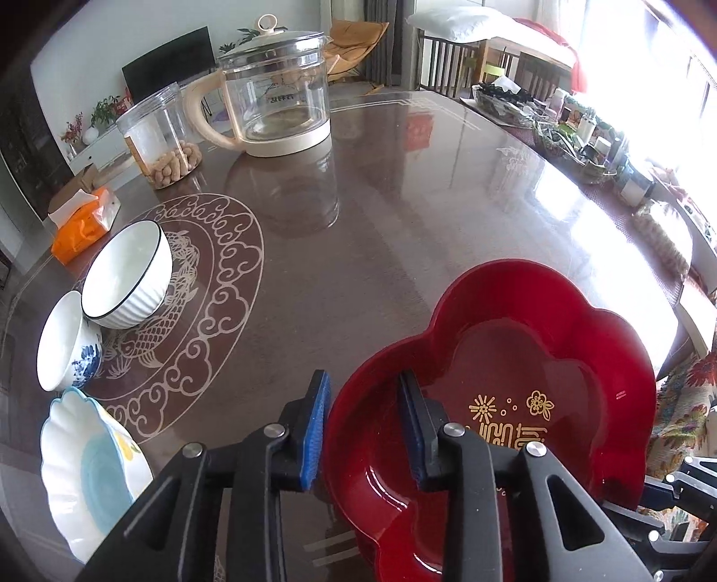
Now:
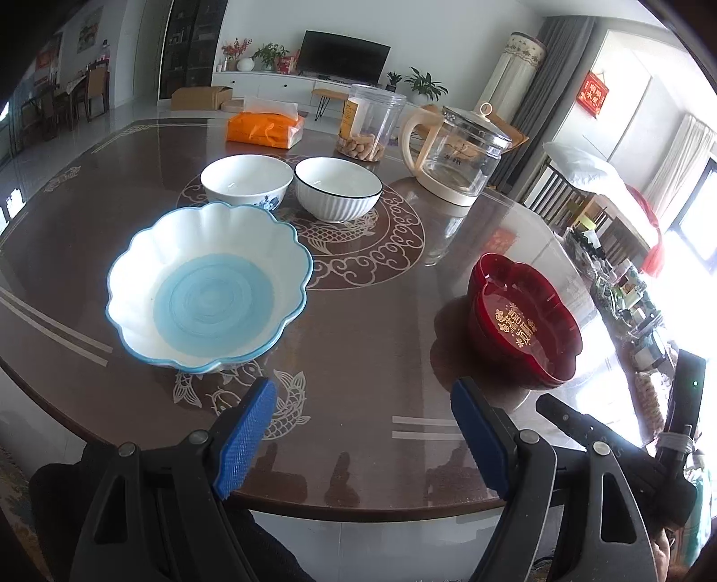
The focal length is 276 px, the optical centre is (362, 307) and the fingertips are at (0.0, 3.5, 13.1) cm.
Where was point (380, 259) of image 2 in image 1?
[210, 329]
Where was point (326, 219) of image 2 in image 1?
[142, 317]
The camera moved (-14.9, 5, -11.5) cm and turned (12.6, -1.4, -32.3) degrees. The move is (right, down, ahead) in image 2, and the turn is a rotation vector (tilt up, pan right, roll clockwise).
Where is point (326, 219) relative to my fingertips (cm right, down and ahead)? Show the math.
Same point in image 1: (142, 317)
Lens distortion: too large to triangulate
Estimated depth: about 31.9 cm
Right of the camera: about -4.4 cm
Down from the camera: about -10.7 cm
Offset = (right, down, depth) - fingertips = (-4.4, -10.7, 31.9) - (0.0, 3.5, 13.1) = (-4.4, -14.2, 18.8) cm
Would the fingertips close on that exact spot? no
